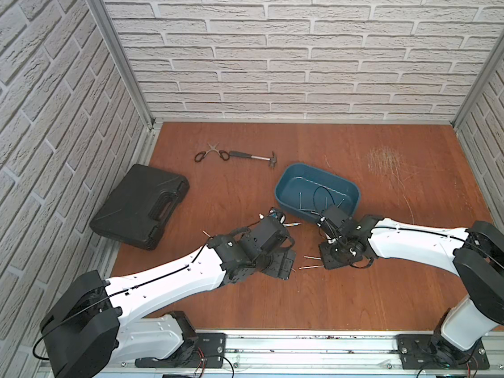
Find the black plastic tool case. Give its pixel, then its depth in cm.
(135, 215), 91.5 cm
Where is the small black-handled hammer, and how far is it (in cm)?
(272, 160), 110.0 cm
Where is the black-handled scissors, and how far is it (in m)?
(199, 156), 1.122 m
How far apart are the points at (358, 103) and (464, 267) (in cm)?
83.1
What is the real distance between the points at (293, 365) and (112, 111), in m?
0.885
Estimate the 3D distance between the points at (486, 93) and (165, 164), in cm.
112.7
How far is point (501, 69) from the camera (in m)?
1.033
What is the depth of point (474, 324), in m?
0.560
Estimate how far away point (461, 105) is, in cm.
120.3
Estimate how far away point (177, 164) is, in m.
1.108
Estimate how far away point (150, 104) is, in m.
1.218
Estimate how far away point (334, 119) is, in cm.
126.8
